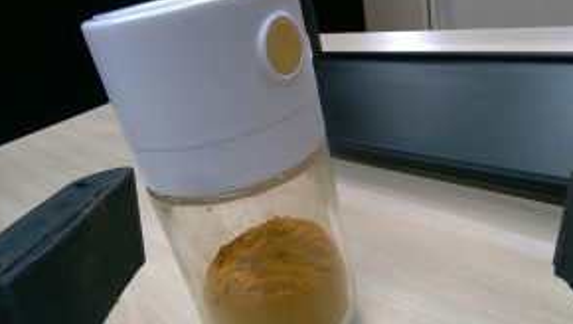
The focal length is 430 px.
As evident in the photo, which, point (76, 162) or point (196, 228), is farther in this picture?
point (76, 162)

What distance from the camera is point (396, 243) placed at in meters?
0.20

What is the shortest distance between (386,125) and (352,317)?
0.609ft

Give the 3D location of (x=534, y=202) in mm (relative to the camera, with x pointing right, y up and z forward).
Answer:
(119, -19, 201)

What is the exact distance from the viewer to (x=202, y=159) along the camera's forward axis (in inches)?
4.38

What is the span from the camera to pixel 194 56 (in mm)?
100

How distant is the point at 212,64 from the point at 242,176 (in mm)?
30

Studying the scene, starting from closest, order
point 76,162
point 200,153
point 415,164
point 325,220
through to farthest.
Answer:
point 200,153, point 325,220, point 415,164, point 76,162

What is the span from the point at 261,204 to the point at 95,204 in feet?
0.17

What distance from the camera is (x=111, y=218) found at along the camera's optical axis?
81 millimetres

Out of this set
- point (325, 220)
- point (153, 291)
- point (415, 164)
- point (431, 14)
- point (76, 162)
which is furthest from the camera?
point (431, 14)

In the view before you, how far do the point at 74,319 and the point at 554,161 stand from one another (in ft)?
0.80

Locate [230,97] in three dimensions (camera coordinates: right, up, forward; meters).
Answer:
(-0.014, 0.016, 0.105)

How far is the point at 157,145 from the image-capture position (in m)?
0.11

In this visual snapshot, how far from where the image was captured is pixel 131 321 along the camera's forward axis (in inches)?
7.64

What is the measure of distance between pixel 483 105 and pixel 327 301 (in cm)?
23.1

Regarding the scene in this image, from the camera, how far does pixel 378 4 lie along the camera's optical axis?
1775 millimetres

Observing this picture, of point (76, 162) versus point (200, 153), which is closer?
point (200, 153)

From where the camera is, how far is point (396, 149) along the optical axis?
27.5cm

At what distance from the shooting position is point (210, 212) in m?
0.12

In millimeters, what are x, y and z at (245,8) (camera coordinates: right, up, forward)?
(-9, 35, 98)

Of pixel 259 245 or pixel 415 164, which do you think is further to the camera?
pixel 415 164

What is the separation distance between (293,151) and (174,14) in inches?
1.79
